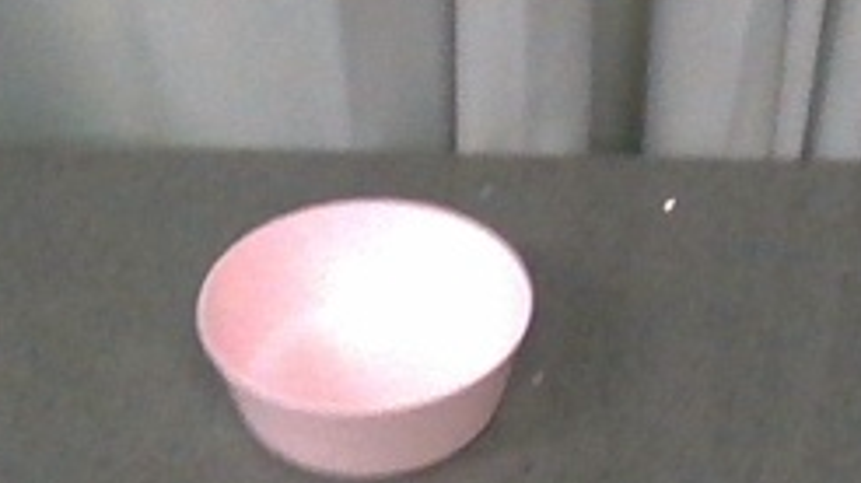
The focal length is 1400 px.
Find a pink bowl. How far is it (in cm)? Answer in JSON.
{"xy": [362, 323], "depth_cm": 56.0}
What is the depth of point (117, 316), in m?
0.572
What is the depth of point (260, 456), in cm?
50.5
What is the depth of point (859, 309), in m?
0.583
